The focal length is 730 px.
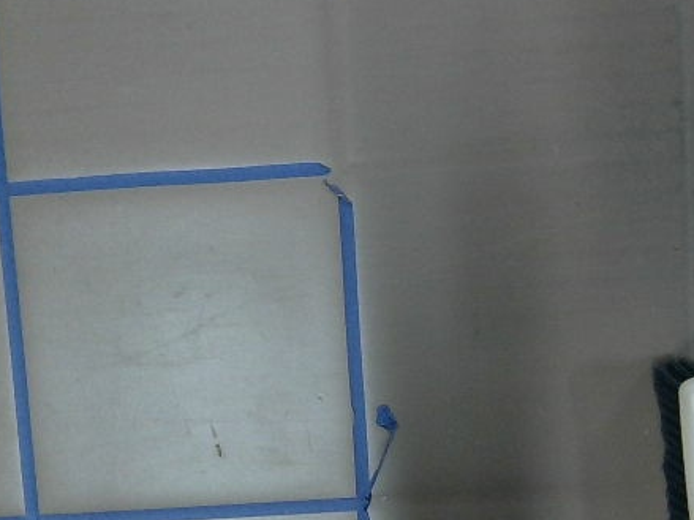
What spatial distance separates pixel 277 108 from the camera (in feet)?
1.689

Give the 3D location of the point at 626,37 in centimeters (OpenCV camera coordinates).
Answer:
(19.1, -15.1, 50.9)

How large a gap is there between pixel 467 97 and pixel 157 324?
0.268 metres

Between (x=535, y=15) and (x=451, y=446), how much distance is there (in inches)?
11.98

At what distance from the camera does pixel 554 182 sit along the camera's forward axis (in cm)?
51.2

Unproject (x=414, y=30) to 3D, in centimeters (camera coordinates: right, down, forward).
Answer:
(4.6, -15.6, 51.2)

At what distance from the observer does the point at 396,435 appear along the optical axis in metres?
0.516

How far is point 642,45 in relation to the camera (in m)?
0.509

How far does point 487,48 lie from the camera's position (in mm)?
511

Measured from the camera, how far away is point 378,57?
513 millimetres

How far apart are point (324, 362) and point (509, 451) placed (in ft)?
0.479

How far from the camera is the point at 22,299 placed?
1.706 ft

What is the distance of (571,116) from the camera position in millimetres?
511

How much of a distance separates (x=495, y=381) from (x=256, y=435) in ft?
0.571

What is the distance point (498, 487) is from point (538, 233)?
183 millimetres

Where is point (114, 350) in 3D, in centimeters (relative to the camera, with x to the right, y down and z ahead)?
(-16.5, 6.4, 51.9)

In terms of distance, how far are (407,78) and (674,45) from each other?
0.183m

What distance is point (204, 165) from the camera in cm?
51.6
